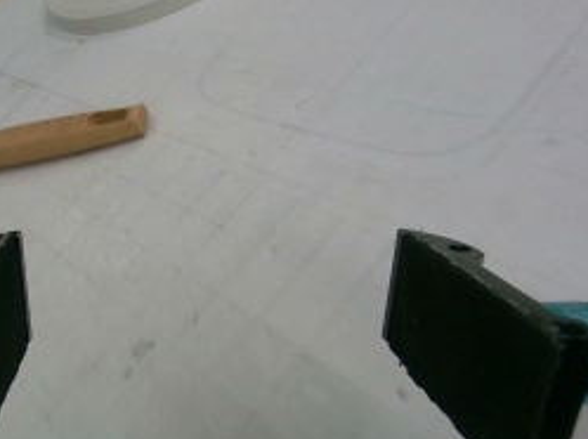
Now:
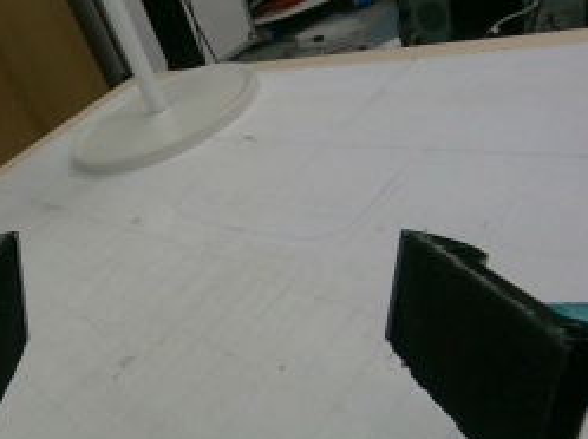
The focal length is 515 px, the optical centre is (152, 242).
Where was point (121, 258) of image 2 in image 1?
[123, 168]
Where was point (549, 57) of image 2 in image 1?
out of view
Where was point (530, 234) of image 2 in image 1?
out of view
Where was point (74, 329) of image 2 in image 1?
[63, 281]
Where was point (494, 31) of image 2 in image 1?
out of view
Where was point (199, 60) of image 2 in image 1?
out of view
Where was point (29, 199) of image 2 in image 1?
out of view
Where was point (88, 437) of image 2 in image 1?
out of view
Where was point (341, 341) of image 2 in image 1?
hidden
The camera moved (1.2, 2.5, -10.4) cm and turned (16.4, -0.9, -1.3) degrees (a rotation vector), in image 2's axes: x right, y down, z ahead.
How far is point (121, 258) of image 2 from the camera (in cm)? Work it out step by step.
In image 1: (123, 168)
Lens distortion: small
Without the rotation = (123, 168) rotated by (-16.4, 0.9, 1.3) degrees = (131, 316)
Disparity in y = 316 - 258 = 58 px
Pixels from centre = 316 - 242 = 74 px
Depth = (focal length * move down - pixels from centre * move ahead) / disparity = (515 * 2.5 - 74 * (-10.4)) / 58 = (1287.5 - (-769.6)) / 58 = 2057.1 / 58 = 35.5 cm
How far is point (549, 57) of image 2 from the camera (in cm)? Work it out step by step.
In image 1: out of view, so can't triangulate
Depth: about 33.1 cm
